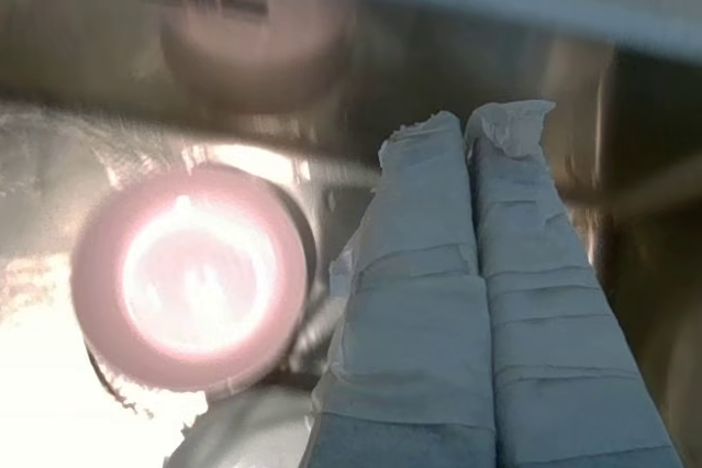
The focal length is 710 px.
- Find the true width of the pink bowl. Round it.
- approximately 0.13 m
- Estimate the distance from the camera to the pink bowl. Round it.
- approximately 0.41 m
